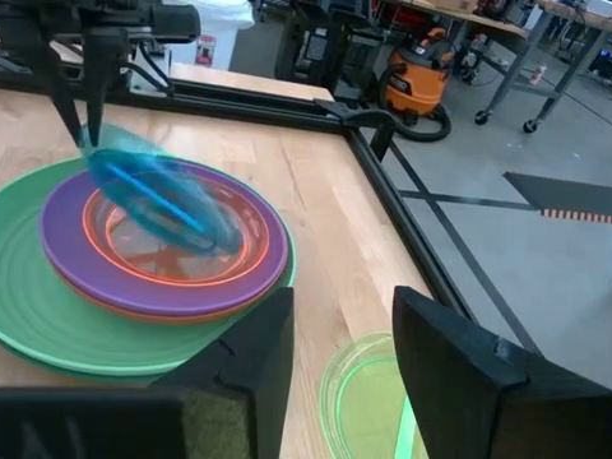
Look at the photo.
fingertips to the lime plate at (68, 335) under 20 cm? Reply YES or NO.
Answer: NO
